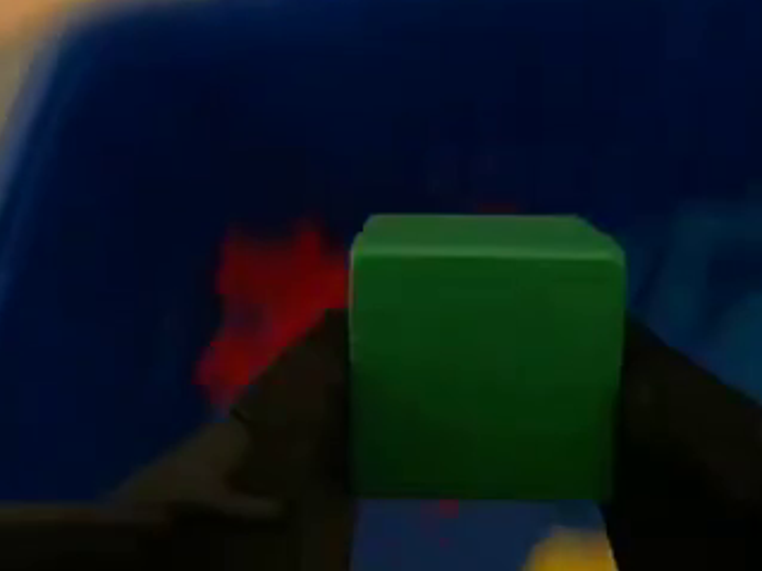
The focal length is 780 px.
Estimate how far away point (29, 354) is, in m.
0.307
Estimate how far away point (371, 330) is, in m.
0.085
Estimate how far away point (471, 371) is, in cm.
8.5
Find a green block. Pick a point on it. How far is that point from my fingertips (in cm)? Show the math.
Where the fingertips would meet: at (478, 344), depth ≈ 11.0 cm
Green block: at (488, 290), depth ≈ 8.4 cm
Ahead = object depth - fingertip depth = 8.4 - 11.0 = -2.6 cm
Right of the fingertips ≈ -0.1 cm
Down from the fingertips ≈ -1.0 cm
Straight-line distance = √(ahead² + right² + down²) = √((-2.6)² + (-0.1)² + (-1.0)²) = 2.8 cm
